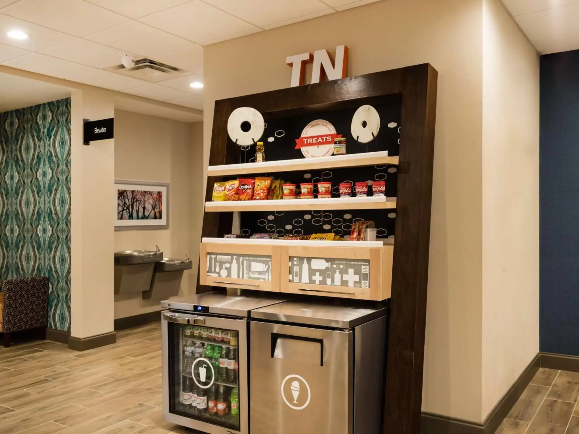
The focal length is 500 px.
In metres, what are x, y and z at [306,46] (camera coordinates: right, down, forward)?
(0.13, -1.26, 3.72)

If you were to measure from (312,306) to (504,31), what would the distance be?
2.29m

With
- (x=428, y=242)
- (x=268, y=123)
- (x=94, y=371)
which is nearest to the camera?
(x=428, y=242)

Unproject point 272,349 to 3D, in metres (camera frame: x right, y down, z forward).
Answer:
(-0.10, 0.77, 2.91)

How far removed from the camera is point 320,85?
11.2 feet

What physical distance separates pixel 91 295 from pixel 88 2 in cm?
324

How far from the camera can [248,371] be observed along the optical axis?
3015 mm

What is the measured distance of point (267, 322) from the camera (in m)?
2.95

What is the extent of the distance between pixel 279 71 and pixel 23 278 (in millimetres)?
4252

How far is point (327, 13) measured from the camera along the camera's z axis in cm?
357

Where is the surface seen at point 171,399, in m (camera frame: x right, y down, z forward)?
(-0.78, 1.21, 3.37)

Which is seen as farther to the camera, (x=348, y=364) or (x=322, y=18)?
(x=322, y=18)

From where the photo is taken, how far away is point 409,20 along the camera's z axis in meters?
3.28

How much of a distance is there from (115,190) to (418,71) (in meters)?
4.54

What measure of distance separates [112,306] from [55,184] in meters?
1.53

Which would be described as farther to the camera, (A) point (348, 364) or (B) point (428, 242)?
(B) point (428, 242)

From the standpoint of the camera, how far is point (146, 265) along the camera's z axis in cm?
646

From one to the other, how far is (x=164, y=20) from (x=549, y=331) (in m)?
4.21

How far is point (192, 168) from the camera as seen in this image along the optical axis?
24.8ft

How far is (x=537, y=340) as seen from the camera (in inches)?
179

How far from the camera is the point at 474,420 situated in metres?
3.05

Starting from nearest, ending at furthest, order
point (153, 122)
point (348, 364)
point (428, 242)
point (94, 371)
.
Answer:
point (348, 364), point (428, 242), point (94, 371), point (153, 122)
